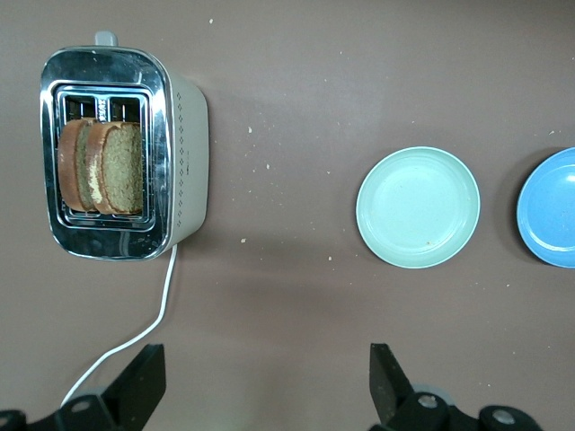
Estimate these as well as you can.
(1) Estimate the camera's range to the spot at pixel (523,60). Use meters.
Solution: Approximately 0.534 meters
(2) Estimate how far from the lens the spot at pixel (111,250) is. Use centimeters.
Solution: Approximately 42.0 centimeters
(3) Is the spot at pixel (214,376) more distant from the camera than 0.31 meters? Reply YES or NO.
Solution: YES
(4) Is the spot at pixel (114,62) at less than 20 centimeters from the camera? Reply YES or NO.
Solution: NO
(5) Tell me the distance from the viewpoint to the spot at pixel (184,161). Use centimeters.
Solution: Approximately 44.4 centimeters
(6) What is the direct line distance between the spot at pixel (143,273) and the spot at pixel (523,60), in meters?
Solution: Approximately 0.712 meters
